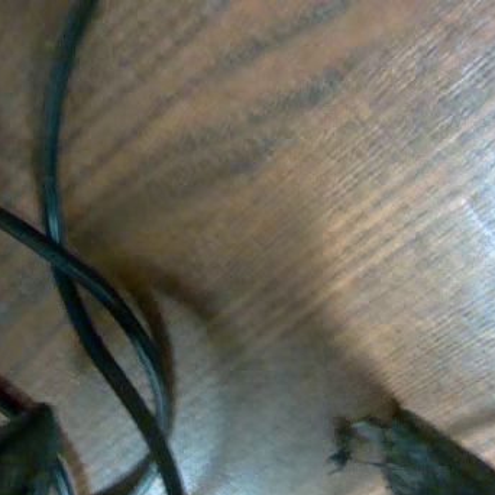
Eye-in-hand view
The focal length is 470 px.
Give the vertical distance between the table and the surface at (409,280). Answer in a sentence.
It's 0 mm up.

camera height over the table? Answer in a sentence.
It's 86 mm up.

